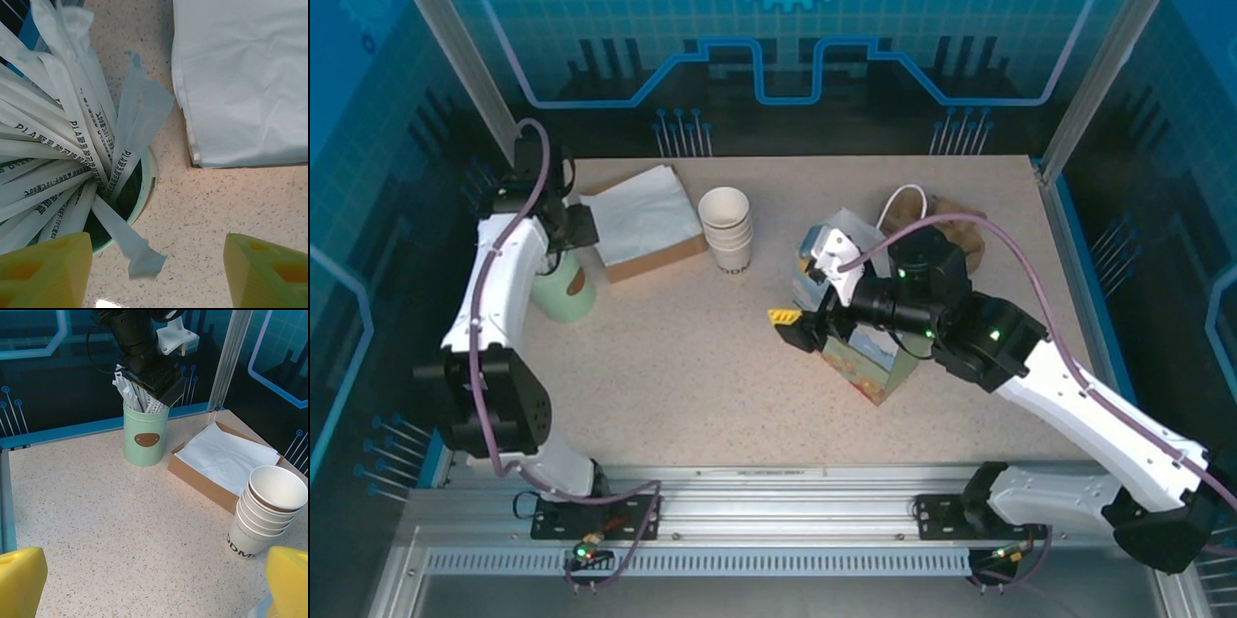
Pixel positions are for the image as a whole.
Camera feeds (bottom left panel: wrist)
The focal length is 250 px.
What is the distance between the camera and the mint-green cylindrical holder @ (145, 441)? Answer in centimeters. That's 58.4 centimeters.
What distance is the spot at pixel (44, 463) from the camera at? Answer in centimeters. It's roughly 61.4 centimeters from the lens.
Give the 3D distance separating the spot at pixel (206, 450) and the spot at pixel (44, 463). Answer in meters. About 0.409 meters apart.
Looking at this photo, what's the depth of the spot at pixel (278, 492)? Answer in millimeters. The camera is 415 millimeters from the spot at pixel (278, 492).
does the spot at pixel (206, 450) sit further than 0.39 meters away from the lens Yes.
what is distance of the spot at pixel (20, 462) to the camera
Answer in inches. Its depth is about 23.9 inches.
